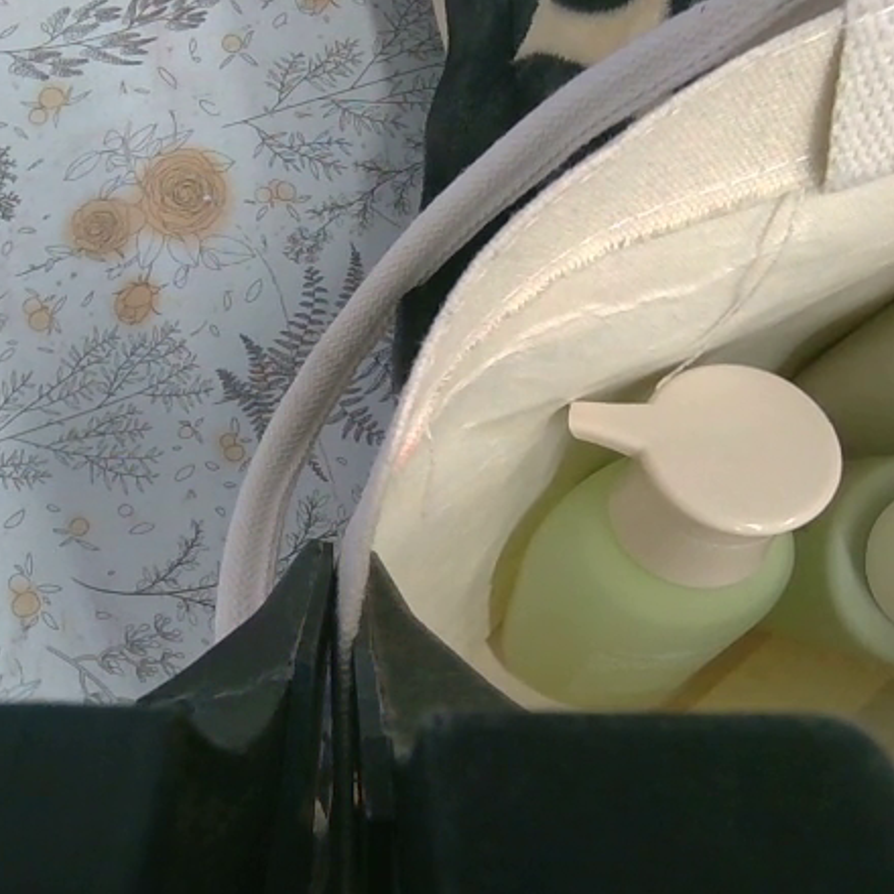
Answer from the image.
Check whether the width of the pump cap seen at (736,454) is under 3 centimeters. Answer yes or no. no
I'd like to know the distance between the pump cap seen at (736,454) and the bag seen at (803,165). ~8.0 centimeters
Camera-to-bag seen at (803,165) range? 12.7 centimeters from the camera.
